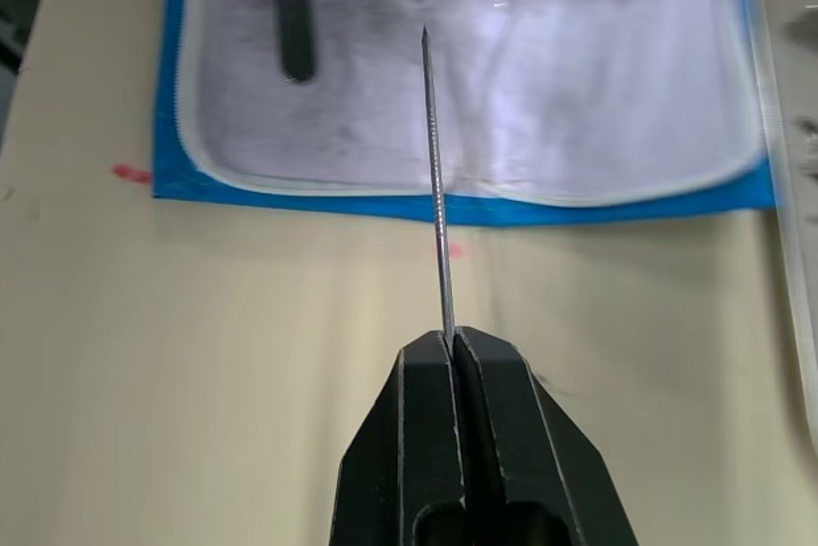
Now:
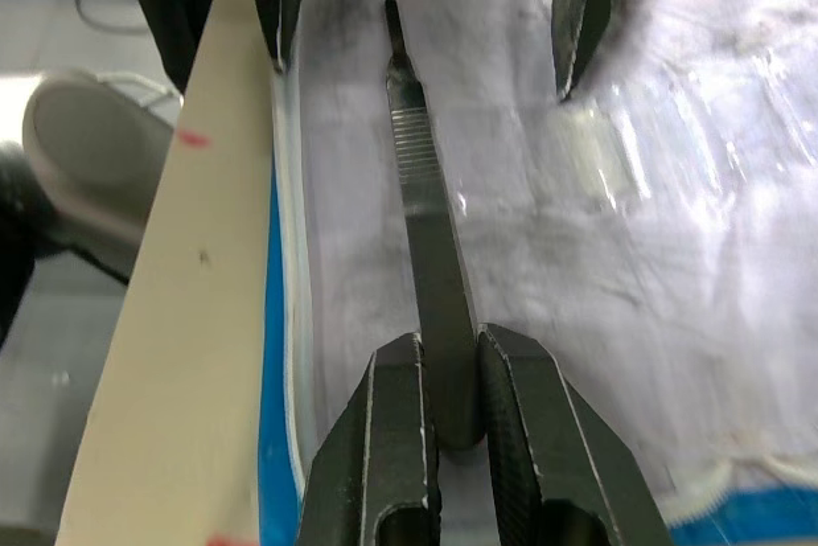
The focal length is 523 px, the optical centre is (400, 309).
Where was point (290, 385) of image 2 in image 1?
[181, 72]
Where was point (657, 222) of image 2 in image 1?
[458, 23]
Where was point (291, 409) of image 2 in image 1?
[181, 88]
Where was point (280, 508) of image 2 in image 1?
[168, 152]
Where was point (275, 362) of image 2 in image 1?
[171, 57]
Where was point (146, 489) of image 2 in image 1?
[66, 126]
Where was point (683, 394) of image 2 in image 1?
[441, 135]
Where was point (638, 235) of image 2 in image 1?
[443, 29]
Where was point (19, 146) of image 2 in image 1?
out of view
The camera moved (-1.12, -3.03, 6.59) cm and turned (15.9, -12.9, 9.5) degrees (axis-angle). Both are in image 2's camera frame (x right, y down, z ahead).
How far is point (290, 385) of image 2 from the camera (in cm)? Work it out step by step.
Match in image 1: (181, 72)
Lens distortion: small
Corrected for the turn = (181, 72) rotated by (-15.9, 12.9, -9.5) degrees = (300, 265)
Disparity in y = 265 - 385 = -120 px
Pixels from centre = 265 - 309 = -44 px
Depth = (focal length · move down - pixels from centre · move ahead) / disparity = (523 · (-3.03) - (-44) · 6.59) / (-120) = (-1584.69 - (-289.96)) / (-120) = -1294.73 / (-120) = 10.8 cm
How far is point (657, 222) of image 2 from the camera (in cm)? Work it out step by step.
Match in image 1: (458, 23)
Lens distortion: small
Corrected for the turn = (458, 23) rotated by (-15.9, 12.9, -9.5) degrees = (535, 169)
Disparity in x = 535 - 657 = -122 px
Pixels from centre = 535 - 400 = 135 px
Depth = (focal length · move right - pixels from centre · move ahead) / disparity = (523 · (-1.12) - 135 · 6.59) / (-122) = (-585.76 - 889.65) / (-122) = -1475.41 / (-122) = 12.1 cm
